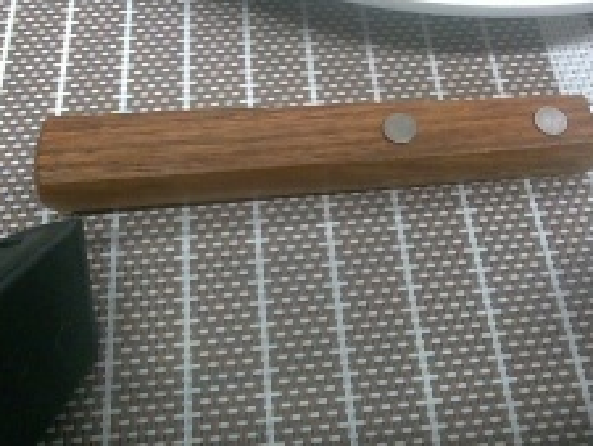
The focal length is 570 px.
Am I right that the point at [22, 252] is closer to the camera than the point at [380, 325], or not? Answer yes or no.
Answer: Yes
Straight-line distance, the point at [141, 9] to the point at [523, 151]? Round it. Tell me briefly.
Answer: Just about 9cm.
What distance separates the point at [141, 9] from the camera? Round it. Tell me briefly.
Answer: I'd say 13cm.
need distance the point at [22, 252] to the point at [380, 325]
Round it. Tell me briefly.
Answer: My estimate is 6cm.
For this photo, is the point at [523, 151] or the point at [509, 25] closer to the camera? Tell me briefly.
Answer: The point at [523, 151] is in front.
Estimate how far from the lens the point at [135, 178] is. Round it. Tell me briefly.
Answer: Close to 10cm.
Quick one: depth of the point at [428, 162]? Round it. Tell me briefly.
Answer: I'd say 10cm.
